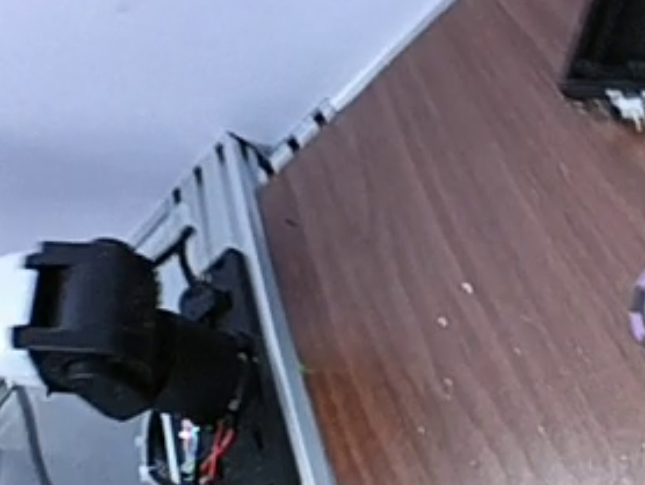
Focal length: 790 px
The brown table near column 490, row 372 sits 38 centimetres from the camera.
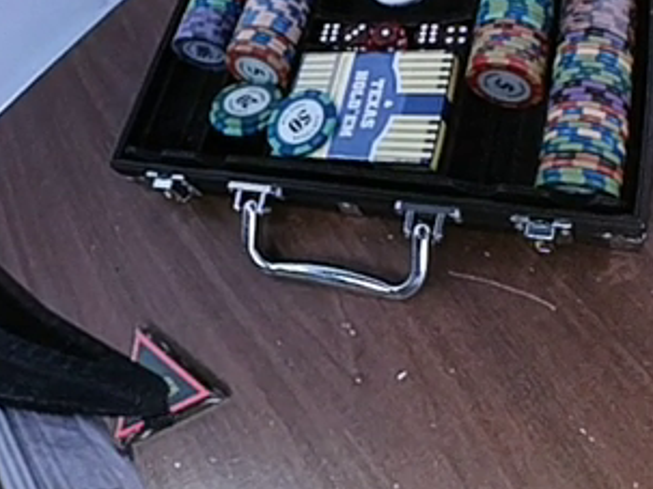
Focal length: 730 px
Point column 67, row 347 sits 14 centimetres from the camera.
